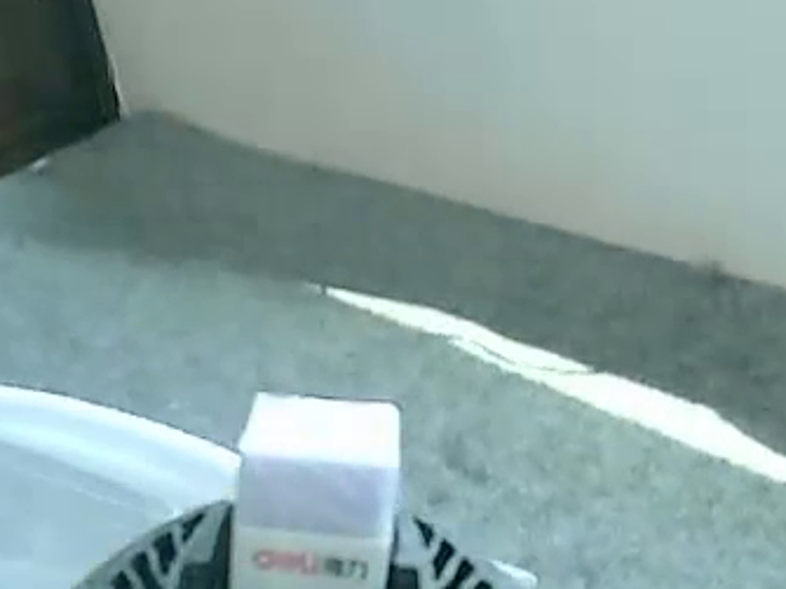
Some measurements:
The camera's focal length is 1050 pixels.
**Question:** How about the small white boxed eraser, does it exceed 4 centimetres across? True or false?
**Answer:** false

